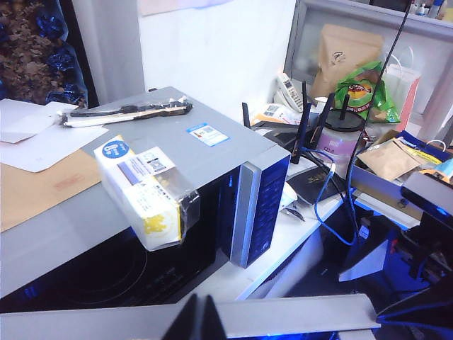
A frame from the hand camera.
Give me the side offset to the microwave at pixel <236, 173>, measured from the fingertips.
12mm to the right
Do you know how far the fingertips are from the box at pixel <159, 203>?
231mm
Looking at this frame, how far are the fingertips from the brown envelope at pixel <29, 193>?
383mm
